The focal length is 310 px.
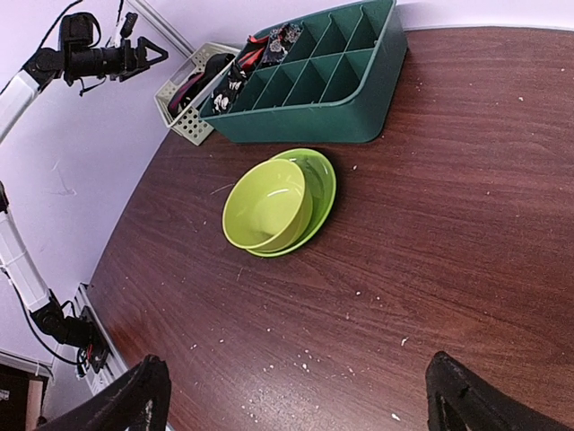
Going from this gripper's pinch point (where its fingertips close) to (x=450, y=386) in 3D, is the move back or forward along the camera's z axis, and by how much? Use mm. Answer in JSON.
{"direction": "back", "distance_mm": 18}

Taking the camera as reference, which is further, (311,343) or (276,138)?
(276,138)

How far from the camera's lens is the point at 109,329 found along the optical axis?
1.649ft

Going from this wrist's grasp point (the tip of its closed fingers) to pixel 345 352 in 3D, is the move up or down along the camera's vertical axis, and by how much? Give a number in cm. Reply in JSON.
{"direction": "down", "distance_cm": 7.6}

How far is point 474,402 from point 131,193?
0.858 meters

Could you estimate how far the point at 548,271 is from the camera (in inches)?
7.52

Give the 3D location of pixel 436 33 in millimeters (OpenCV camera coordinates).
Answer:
(230, -286, 388)

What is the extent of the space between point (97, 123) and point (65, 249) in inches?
13.25

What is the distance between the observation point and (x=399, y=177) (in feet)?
1.044

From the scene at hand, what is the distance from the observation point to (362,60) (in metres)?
0.359

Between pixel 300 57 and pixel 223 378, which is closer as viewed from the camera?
pixel 223 378

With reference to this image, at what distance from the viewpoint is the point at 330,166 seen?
0.353 m

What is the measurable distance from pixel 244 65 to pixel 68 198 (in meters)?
0.550

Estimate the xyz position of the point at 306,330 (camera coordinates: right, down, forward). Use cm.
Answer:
(1.5, 12.0, 29.7)

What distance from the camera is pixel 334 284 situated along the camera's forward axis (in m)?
0.305

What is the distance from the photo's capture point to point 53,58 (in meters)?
0.367

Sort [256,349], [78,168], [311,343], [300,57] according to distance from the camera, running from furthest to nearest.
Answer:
[78,168]
[300,57]
[256,349]
[311,343]

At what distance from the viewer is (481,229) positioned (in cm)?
24.4

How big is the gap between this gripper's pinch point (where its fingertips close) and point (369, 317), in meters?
0.195

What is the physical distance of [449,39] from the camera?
1.204ft

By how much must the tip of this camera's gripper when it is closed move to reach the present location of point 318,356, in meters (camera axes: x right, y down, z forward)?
(0.025, 0.085, 0.184)

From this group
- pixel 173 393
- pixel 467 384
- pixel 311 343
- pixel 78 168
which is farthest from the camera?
pixel 78 168

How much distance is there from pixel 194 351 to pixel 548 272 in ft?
1.345

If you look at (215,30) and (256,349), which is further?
(215,30)

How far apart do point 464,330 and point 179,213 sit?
48.0cm

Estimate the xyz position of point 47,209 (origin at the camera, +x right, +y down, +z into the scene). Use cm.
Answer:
(-61.0, -1.0, 59.3)

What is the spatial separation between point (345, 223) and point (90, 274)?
0.733 metres
